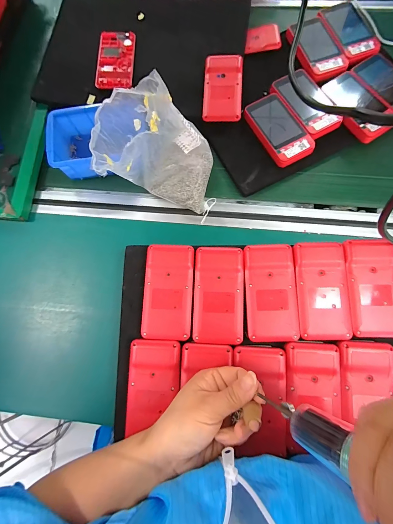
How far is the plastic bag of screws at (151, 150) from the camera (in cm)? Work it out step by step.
Endpoints: (154, 70), (154, 196)
Physical span ~ 17.0 cm
Span in pixels = 196 - 70 = 126 px
Focal length ~ 250 px
Distance from the camera = focal length * physical span / span in pixels = 250 * 17.0 / 126 = 33.7 cm
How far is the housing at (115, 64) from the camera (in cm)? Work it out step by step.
Endpoints: (117, 31), (112, 89)
Physical span ~ 10.1 cm
Span in pixels = sqrt((117 - 112)**2 + (89 - 31)**2) = 58 px
Distance from the camera = focal length * physical span / span in pixels = 250 * 10.1 / 58 = 43.5 cm
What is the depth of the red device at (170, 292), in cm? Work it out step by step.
Endpoints: (170, 245), (166, 340)
Physical span ~ 12.2 cm
Span in pixels = sqrt((170 - 166)**2 + (340 - 245)**2) = 95 px
Distance from the camera = focal length * physical span / span in pixels = 250 * 12.2 / 95 = 32.1 cm
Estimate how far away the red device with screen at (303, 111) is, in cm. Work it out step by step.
Endpoints: (283, 77), (332, 131)
Physical span ~ 11.8 cm
Span in pixels = sqrt((332 - 283)**2 + (131 - 77)**2) = 73 px
Distance from the camera = focal length * physical span / span in pixels = 250 * 11.8 / 73 = 40.4 cm
